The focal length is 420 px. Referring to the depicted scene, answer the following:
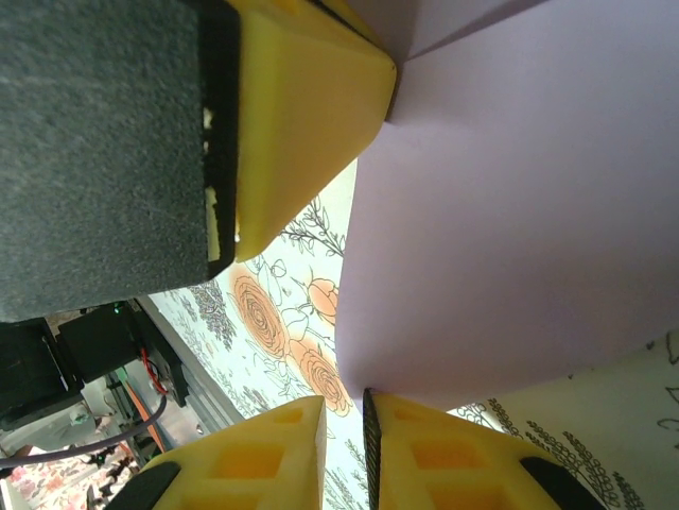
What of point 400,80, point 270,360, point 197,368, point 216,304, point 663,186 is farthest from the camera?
point 197,368

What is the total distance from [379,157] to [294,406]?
0.054 m

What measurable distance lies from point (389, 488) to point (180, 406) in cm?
38.3

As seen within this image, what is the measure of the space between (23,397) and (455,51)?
40.5 cm

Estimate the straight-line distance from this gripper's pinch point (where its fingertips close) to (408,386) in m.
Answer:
0.020

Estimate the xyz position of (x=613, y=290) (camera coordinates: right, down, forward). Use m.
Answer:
(0.040, 0.005, 0.061)

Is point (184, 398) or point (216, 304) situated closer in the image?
point (216, 304)

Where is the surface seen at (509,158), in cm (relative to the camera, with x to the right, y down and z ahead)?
(2.7, -1.5, 6.6)

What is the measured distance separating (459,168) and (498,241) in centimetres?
1.4

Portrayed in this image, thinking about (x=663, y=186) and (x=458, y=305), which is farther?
(x=458, y=305)

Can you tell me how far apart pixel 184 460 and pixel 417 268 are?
0.183 feet

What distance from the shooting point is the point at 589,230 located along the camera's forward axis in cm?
6.0

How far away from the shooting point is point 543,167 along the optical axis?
2.45 inches

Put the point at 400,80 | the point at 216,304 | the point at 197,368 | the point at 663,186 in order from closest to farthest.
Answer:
the point at 663,186 < the point at 400,80 < the point at 216,304 < the point at 197,368

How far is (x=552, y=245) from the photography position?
0.214 ft

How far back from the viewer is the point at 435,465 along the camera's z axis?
2.84 inches

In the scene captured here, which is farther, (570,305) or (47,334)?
(47,334)

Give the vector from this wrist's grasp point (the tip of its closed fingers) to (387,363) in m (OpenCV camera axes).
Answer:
(0.011, -0.007, 0.015)

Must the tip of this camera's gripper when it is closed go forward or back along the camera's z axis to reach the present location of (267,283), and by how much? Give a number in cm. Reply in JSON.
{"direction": "forward", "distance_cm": 6.1}

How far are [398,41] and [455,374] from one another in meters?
0.069

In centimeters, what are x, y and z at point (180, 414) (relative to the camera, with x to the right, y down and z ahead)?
(-17.0, 16.9, 43.3)

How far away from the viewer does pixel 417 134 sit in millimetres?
77

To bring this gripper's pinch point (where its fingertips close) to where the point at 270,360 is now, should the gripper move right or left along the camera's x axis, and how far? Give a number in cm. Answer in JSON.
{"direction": "left", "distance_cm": 3.4}

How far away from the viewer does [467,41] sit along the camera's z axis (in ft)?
0.209

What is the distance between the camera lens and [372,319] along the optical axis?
0.107 meters

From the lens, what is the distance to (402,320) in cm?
9.9

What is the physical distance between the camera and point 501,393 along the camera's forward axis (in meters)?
0.085
